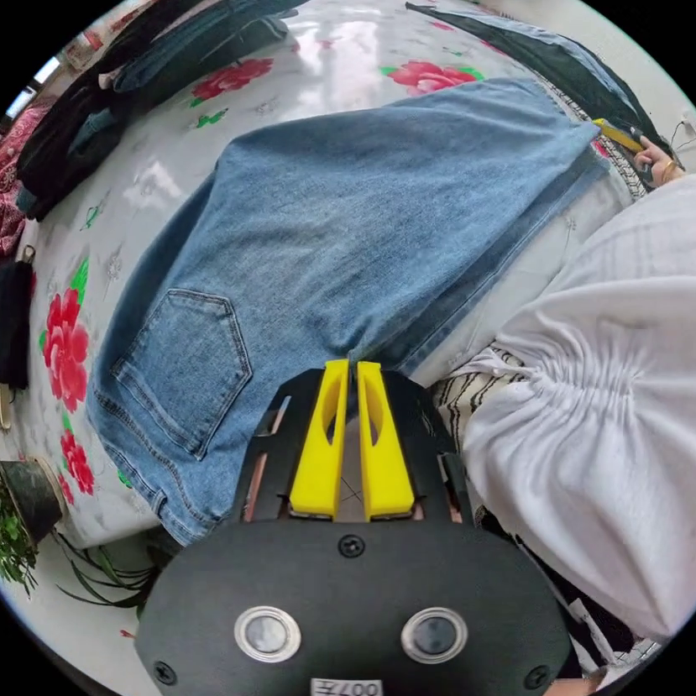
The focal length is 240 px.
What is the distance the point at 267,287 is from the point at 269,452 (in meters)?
0.135

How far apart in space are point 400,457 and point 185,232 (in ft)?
0.816

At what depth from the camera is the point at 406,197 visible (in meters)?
0.172

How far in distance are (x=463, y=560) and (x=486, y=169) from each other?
0.934 feet

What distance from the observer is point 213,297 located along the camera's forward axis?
17.2cm

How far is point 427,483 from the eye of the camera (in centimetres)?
6.3

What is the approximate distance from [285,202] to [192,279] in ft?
0.331

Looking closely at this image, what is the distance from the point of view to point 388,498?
0.196 feet

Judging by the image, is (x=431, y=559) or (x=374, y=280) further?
(x=374, y=280)

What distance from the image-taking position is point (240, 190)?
17.1 centimetres

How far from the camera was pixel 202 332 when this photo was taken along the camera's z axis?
0.171 m

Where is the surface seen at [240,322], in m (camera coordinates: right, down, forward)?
(-0.083, -0.020, 0.172)

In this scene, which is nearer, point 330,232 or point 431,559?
point 431,559

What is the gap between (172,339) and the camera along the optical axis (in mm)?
170

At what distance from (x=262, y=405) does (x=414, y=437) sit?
128mm

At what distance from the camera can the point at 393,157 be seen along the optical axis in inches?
6.81

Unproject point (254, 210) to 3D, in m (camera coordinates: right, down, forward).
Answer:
(-0.078, -0.116, 0.172)

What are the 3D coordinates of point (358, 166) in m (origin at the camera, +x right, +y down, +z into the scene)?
(0.007, -0.160, 0.174)

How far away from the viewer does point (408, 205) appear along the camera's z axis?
172mm

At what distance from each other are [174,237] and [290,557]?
0.255 metres
